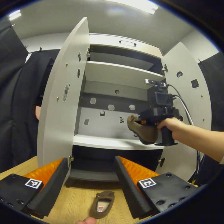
From where the picture was taken, the spot at <61, 108> is about 8.6 inches away.
From where the picture was taken, the spot at <111, 74> is about 23.5 inches away.
From where the picture was taken, the spot at <124, 119> is about 29.0 inches away.
From where the picture was taken, the spot at <150, 62> is about 23.2 inches away.
From where the picture was taken, the spot at <76, 70> is about 12.0 inches away.
From where the picture was taken, the spot at <69, 96> is about 10.8 inches away.
